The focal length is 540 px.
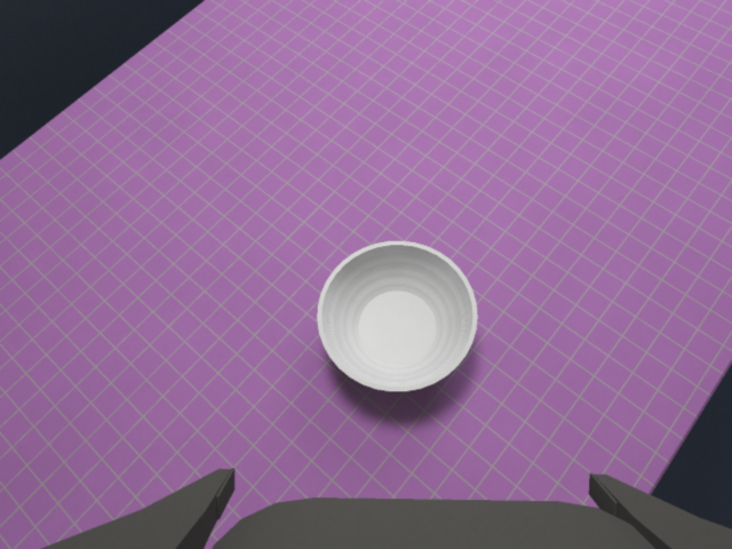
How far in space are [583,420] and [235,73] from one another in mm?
434

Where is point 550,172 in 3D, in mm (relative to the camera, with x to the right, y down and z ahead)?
(156, -86, 456)

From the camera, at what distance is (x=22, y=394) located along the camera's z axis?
1.335ft

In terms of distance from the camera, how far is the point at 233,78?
524 mm

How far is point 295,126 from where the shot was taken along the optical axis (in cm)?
49.5

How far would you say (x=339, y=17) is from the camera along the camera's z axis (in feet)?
1.80

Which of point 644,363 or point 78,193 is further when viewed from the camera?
point 78,193

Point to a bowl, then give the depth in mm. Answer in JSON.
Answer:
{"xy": [397, 316], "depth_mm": 408}

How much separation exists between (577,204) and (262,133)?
0.924 ft

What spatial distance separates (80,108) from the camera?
1.710 feet

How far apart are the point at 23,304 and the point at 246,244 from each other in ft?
0.61

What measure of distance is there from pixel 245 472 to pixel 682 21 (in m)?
0.56

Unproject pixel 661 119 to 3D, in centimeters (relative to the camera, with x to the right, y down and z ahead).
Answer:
(25.8, -13.5, 47.1)

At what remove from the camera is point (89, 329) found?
0.42 meters

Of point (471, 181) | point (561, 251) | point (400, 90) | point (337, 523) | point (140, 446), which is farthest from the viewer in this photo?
point (400, 90)

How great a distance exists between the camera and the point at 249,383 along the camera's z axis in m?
0.40

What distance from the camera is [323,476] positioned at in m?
0.37

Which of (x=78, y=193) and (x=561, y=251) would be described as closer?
(x=561, y=251)
